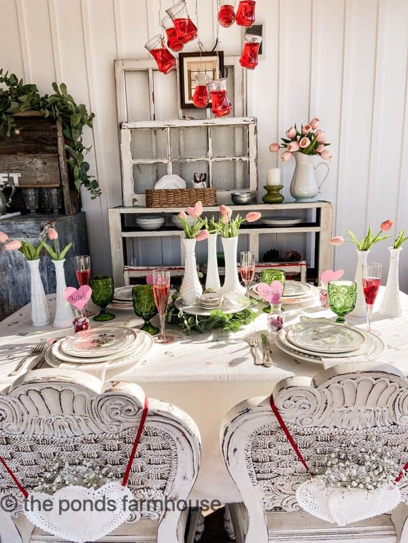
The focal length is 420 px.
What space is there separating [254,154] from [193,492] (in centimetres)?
211

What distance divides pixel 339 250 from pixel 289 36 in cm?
141

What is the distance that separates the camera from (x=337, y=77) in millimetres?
2674

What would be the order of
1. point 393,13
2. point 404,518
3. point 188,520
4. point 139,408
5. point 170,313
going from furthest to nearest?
point 393,13 > point 170,313 > point 188,520 > point 404,518 > point 139,408

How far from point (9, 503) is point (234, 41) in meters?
2.67

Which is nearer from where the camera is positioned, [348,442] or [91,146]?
[348,442]

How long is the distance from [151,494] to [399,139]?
106 inches

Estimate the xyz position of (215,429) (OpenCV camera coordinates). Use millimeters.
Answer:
(32, 446, 1183)

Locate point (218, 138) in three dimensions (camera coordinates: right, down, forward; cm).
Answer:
(9, -87, 272)

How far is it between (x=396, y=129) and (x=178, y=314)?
7.01ft

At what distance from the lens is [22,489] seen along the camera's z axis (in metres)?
0.79

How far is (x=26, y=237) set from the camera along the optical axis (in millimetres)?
2432

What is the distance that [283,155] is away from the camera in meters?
2.52

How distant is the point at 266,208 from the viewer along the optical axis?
2.56 meters

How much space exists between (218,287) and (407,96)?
6.64ft

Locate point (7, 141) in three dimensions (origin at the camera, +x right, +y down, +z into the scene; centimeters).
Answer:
(-123, -82, 265)

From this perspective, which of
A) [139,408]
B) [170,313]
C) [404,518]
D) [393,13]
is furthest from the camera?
[393,13]

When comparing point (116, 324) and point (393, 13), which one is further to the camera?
point (393, 13)

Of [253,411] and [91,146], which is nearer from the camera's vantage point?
[253,411]

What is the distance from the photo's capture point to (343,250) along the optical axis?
2896mm

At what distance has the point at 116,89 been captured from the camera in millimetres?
2654

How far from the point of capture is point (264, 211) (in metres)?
2.89

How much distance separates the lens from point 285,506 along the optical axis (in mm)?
817
